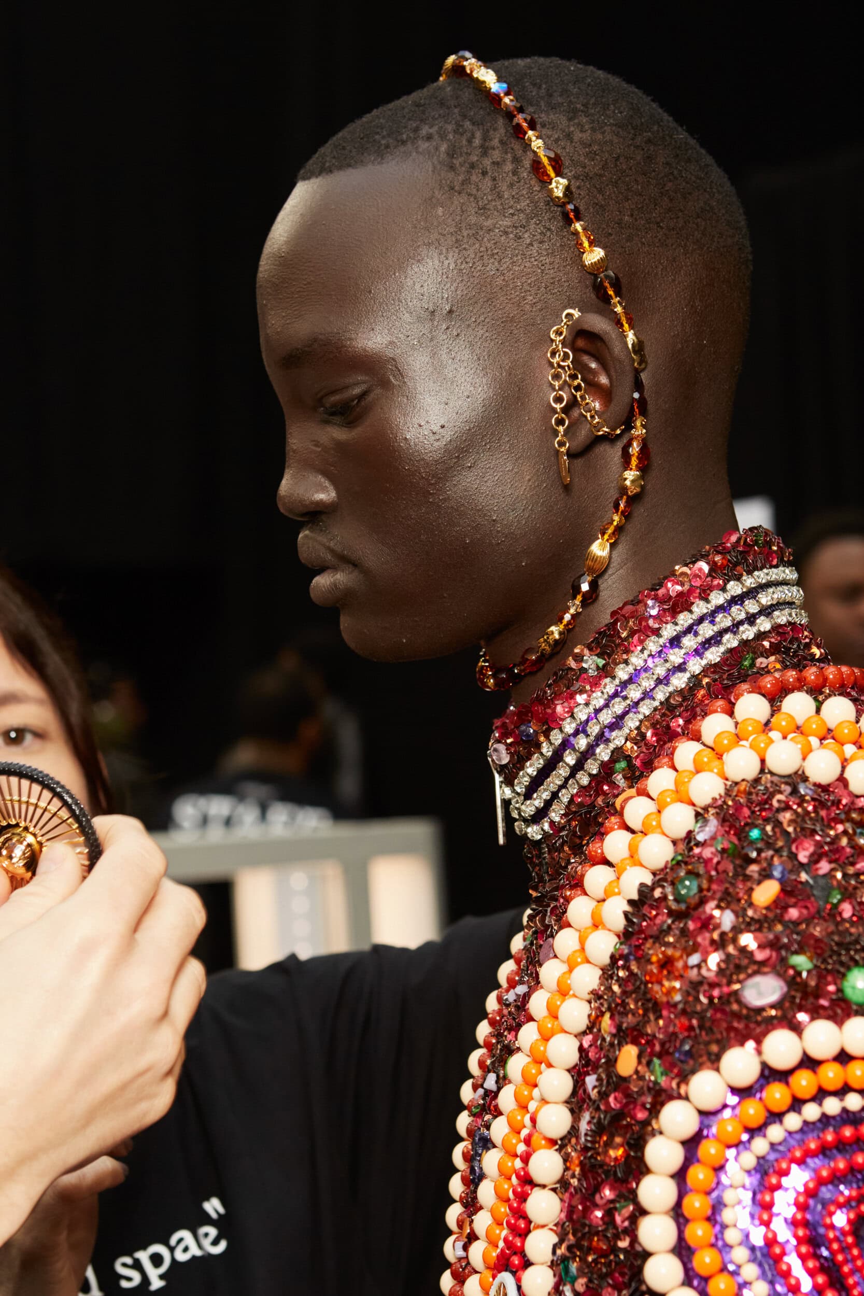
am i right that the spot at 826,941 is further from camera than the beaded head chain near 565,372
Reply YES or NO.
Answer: NO
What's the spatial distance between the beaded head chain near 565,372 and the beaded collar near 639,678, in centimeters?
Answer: 12.5 cm
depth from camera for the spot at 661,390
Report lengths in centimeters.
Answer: 83.1 cm
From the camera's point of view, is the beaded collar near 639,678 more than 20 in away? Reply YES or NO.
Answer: YES
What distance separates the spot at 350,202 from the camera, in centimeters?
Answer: 83.7 cm
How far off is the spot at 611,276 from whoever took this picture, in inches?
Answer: 32.1 in
